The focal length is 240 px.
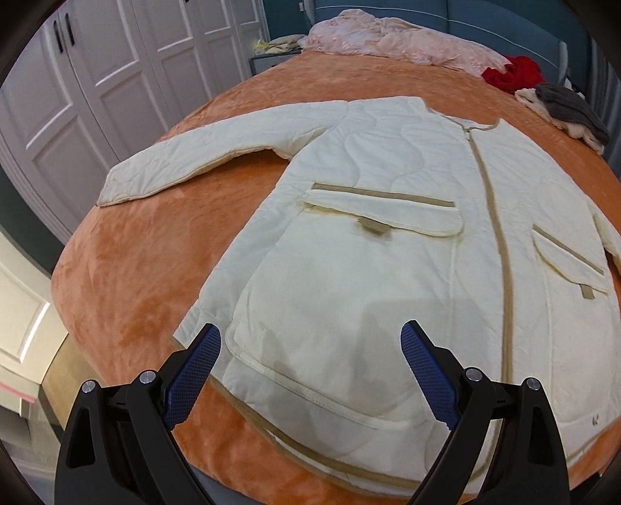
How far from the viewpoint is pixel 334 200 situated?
231 mm

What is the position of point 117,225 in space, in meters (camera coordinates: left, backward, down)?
(0.311, -0.290, -0.057)

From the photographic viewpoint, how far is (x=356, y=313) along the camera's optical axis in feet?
0.525

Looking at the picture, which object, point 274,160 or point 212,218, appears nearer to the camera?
point 212,218

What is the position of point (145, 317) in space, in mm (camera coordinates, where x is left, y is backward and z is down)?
(170, -198, 58)

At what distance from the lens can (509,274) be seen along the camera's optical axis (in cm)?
16.9

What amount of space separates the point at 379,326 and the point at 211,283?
13.6 cm

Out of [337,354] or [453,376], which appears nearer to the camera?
[453,376]

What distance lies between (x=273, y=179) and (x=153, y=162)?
25.6cm

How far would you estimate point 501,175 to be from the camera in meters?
0.247

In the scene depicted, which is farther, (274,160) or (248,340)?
(274,160)

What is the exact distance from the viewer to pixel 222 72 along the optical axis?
116.2cm

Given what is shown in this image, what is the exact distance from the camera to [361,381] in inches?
5.29

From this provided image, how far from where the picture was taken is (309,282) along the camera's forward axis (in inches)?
7.02

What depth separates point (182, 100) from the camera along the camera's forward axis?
0.987 metres

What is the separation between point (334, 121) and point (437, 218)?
0.225m

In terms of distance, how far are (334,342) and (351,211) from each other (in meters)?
0.121

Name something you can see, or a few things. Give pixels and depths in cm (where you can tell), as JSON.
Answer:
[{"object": "red garment", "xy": [513, 73]}, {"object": "cream quilted jacket", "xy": [388, 249], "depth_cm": 18.9}, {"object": "orange bed cover", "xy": [127, 295], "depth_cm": 21.5}]
